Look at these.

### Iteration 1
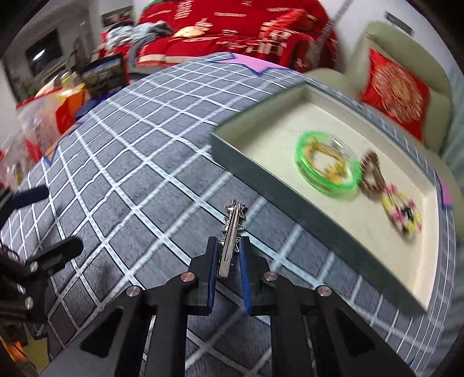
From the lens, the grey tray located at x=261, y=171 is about 13.1 cm away.

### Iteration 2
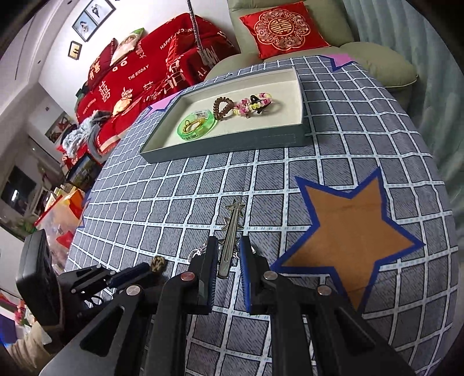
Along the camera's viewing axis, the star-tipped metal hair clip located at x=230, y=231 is 13.1 cm out.
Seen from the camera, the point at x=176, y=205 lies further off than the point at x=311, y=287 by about 11.4 cm.
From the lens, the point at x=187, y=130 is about 32.0 cm away.

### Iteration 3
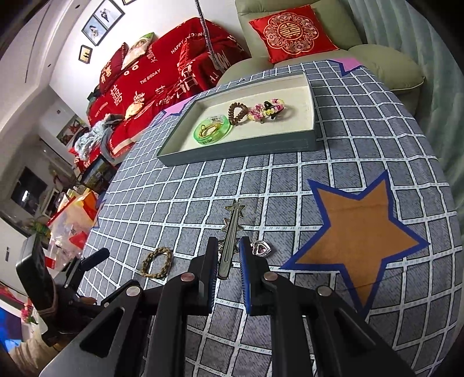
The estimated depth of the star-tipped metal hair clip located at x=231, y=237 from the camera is 12.9 cm.
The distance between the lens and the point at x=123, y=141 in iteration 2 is 51.6 cm.
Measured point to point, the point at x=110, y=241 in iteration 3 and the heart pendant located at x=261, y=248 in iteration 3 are 33.9 cm apart.

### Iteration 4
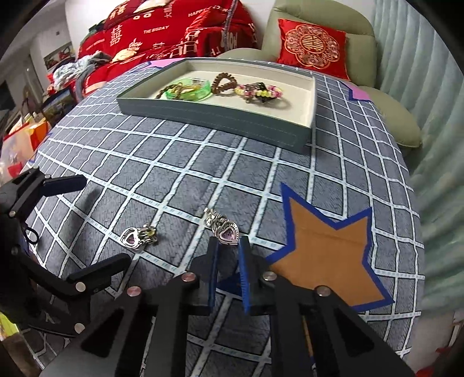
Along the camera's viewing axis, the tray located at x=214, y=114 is 18.3 cm out.

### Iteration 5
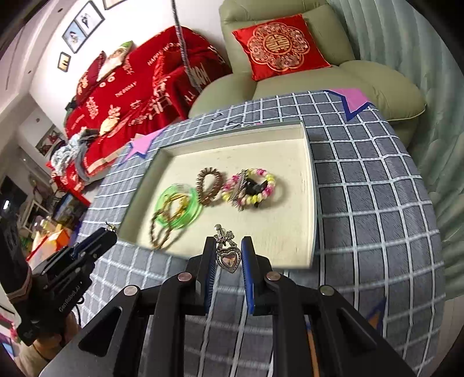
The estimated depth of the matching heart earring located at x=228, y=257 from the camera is 12.2 cm.
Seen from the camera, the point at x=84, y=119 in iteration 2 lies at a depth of 190.4 cm.

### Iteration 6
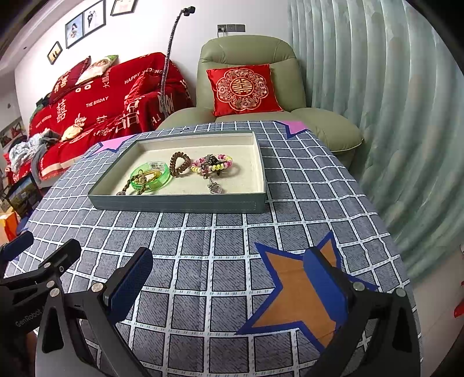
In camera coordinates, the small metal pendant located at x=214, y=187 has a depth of 27.5 cm.
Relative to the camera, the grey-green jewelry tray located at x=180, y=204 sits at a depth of 23.4 cm.
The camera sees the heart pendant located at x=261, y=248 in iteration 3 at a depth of 17.7 cm.
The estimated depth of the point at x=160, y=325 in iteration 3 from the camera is 4.9 cm.
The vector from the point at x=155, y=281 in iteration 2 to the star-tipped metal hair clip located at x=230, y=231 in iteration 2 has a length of 13.4 cm.
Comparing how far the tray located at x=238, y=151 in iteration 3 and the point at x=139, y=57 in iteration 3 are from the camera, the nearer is the tray located at x=238, y=151 in iteration 3.
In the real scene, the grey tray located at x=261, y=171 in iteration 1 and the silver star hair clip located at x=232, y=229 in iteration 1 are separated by 4.8 cm, point to point.
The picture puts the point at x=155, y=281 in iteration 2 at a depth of 19.1 cm.
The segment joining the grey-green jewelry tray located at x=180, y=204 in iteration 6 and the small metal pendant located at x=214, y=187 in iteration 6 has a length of 6.4 cm.
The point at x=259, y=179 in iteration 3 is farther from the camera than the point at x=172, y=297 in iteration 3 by 16.3 cm.
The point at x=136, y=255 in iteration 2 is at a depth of 22.7 cm.
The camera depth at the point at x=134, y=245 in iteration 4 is 12.5 cm.
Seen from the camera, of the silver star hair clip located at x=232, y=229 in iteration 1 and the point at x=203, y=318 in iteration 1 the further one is the silver star hair clip located at x=232, y=229 in iteration 1.
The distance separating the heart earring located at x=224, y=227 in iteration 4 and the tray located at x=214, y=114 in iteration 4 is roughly 12.6 cm.
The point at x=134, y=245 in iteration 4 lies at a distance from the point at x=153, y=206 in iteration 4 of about 3.9 cm.
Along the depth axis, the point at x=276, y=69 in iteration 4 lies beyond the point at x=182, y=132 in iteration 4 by 6.2 cm.
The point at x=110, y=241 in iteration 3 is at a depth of 33.0 cm.
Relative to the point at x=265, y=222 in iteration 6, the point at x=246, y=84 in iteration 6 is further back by 67.7 cm.
